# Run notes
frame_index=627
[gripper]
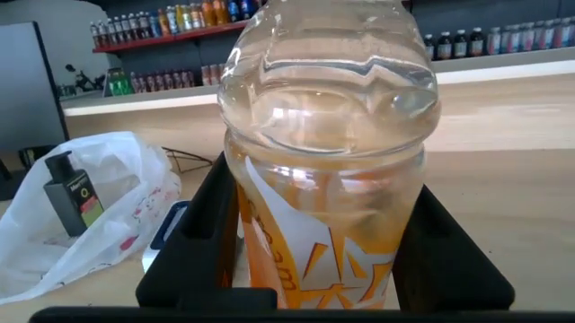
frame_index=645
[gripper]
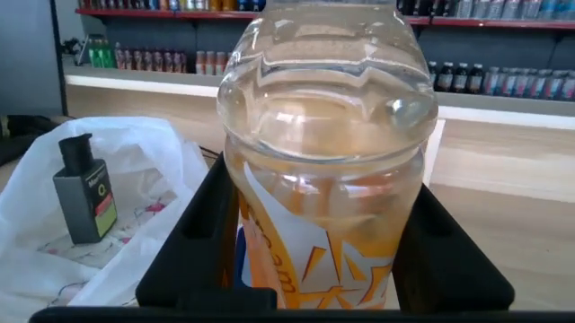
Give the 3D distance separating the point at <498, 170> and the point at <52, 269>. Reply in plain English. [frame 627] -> The distance separating the point at <498, 170> and the point at <52, 269> is roughly 26 in.
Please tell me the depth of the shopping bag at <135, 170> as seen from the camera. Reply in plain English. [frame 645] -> The depth at the shopping bag at <135, 170> is 19 in.
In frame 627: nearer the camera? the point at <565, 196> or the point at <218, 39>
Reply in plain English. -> Between the point at <565, 196> and the point at <218, 39>, the one closer to the camera is the point at <565, 196>.
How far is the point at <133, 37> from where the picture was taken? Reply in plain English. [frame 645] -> The z-distance from the camera to the point at <133, 37> is 76 in.
